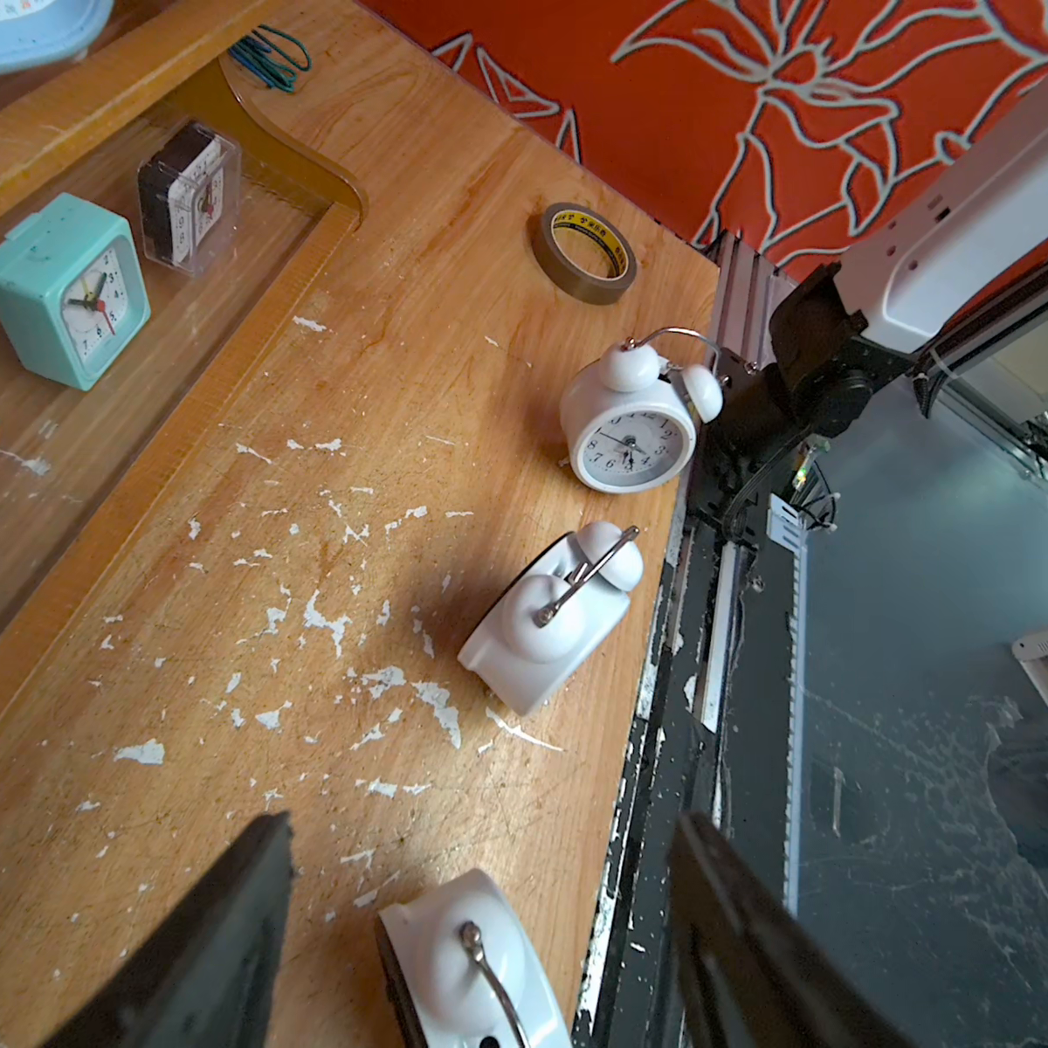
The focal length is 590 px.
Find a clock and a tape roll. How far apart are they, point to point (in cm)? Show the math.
Clock: at (58, 278), depth ≈ 24.6 cm
Tape roll: at (595, 289), depth ≈ 50.9 cm
Difference across the image ≈ 29.3 cm
Depth difference = 50.9 − 24.6 = 26.3 cm
Total distance = √(difference across the image² + depth difference²) = √(29.3² + 26.3²) = 39.4 cm
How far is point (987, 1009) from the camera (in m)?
0.363
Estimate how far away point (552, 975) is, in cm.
27.6
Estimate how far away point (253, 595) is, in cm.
29.9
